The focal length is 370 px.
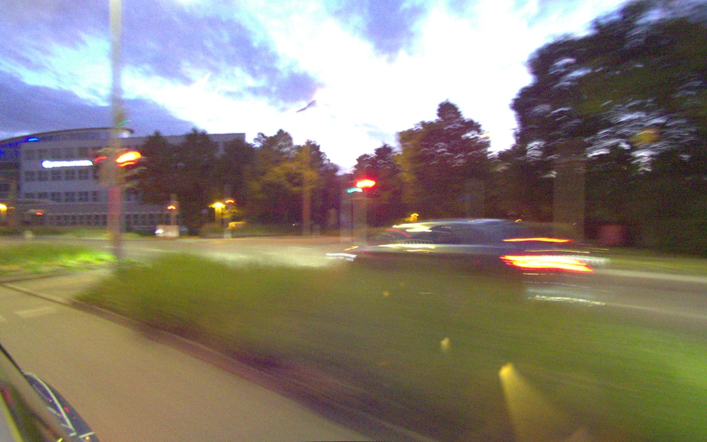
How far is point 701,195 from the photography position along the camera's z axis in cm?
1281

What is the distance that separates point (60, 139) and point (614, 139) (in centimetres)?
8272

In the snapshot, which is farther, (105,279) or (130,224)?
(130,224)

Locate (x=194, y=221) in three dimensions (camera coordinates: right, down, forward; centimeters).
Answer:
(-1939, 28, 4645)

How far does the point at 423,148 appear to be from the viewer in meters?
27.5

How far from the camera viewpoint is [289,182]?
40373mm

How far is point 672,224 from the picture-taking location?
1349 centimetres

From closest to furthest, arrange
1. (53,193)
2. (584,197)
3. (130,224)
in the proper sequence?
(584,197)
(130,224)
(53,193)

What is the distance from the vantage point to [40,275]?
33.7ft

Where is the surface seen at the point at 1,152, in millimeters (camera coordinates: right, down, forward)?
(-60798, -11533, 64515)

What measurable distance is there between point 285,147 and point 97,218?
35196 millimetres

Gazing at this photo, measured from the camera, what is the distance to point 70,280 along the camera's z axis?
952cm

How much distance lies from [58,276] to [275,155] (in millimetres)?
35981

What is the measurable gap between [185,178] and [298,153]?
19.6 meters

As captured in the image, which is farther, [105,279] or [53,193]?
[53,193]

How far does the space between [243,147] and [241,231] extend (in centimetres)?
1339

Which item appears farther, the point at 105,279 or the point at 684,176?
the point at 684,176

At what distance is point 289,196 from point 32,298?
3271 centimetres

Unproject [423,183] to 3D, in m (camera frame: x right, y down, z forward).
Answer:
(5.72, -2.65, 27.80)

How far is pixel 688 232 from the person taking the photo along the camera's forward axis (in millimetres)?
12979

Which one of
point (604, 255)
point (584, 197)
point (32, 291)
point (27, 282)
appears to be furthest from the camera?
point (584, 197)

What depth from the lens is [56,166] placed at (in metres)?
63.2

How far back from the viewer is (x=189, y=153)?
48661 millimetres
